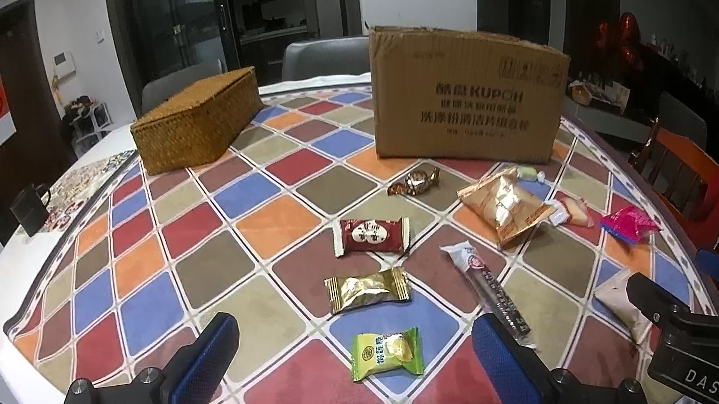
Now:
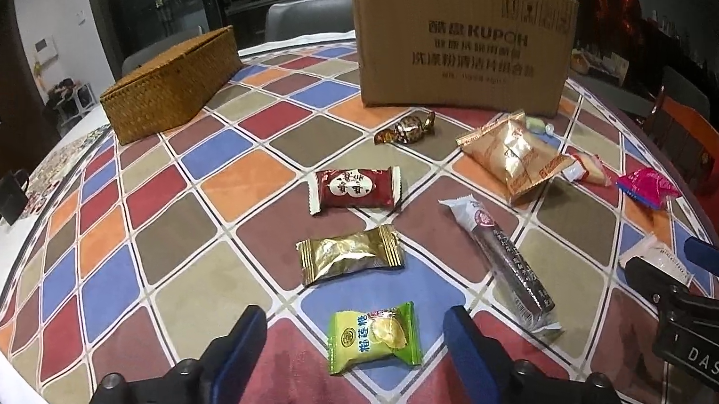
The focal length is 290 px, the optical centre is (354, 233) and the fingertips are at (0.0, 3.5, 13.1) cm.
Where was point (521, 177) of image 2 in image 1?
[509, 225]
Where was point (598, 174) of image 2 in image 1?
[581, 217]
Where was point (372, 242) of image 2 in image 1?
[386, 280]
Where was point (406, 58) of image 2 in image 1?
[415, 117]
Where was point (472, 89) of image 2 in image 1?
[472, 143]
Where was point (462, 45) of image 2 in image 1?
[465, 104]
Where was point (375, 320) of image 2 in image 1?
[389, 340]
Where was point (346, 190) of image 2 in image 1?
[366, 238]
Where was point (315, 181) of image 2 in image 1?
[339, 228]
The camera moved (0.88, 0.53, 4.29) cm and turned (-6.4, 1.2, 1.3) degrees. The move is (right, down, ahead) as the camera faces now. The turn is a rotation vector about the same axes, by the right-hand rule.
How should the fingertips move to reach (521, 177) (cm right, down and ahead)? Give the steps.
Match in image 1: (509, 225)
Lens distortion: too large to triangulate
Depth by eye ≈ 17.0 cm
Right of the camera ≈ 11.3 cm
Down from the camera ≈ -3.8 cm
Offset = (right, down, depth) - fingertips = (11.3, -3.8, 17.0) - (0.0, 3.5, 13.1) = (11.3, -7.3, 3.9) cm
Is that point where the fingertips would close? no
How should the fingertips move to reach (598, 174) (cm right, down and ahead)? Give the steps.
Match in image 1: (581, 217)
Lens distortion: too large to triangulate
Depth by eye ≈ 18.3 cm
Right of the camera ≈ 21.4 cm
Down from the camera ≈ -5.2 cm
Offset = (right, down, depth) - fingertips = (21.4, -5.2, 18.3) - (0.0, 3.5, 13.1) = (21.4, -8.7, 5.2) cm
Is that point where the fingertips would close? no
